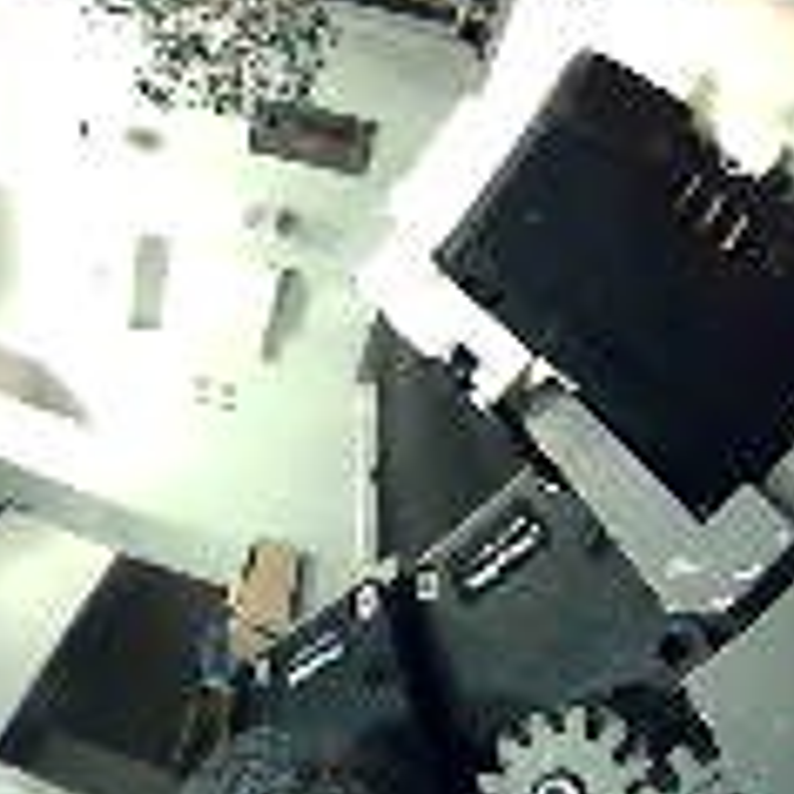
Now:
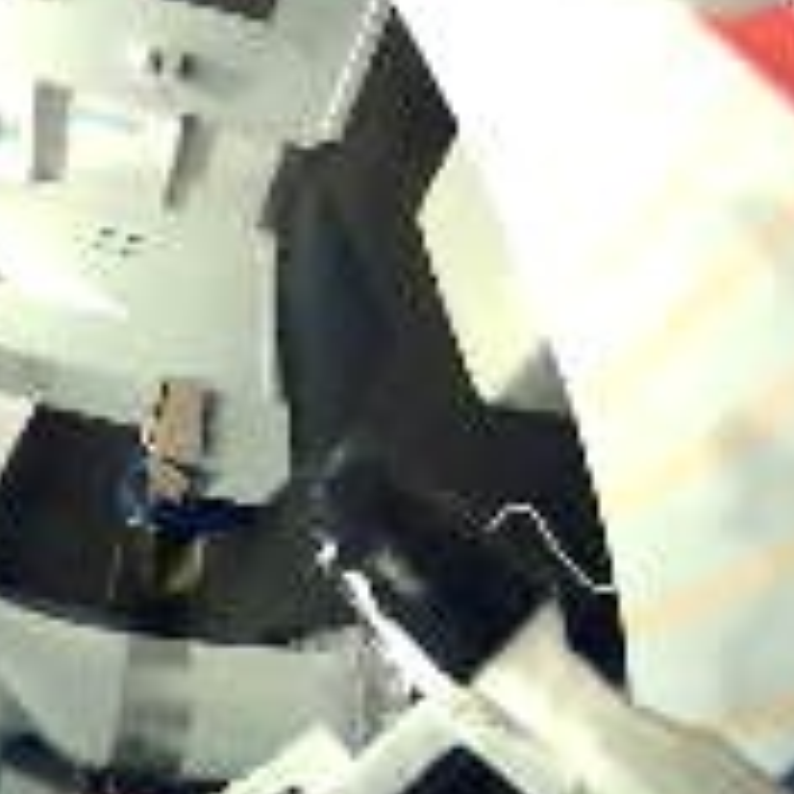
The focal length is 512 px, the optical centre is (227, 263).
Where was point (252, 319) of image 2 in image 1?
[348, 482]
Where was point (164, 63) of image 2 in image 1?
[263, 218]
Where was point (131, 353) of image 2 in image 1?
[220, 508]
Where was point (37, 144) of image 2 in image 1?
[136, 294]
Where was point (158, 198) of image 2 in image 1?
[255, 352]
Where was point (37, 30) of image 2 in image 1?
[139, 181]
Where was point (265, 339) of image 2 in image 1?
[362, 504]
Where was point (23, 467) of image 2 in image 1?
[96, 618]
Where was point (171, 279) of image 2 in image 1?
[266, 435]
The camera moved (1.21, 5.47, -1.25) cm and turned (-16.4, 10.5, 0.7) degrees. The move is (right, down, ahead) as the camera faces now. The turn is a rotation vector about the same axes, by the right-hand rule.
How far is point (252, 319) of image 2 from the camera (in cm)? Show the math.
In image 1: (348, 482)
Lens distortion: too large to triangulate
Estimated depth ≈ 363.0 cm
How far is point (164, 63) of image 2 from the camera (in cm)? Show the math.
In image 1: (263, 218)
Lens distortion: too large to triangulate
Estimated depth ≈ 298.5 cm
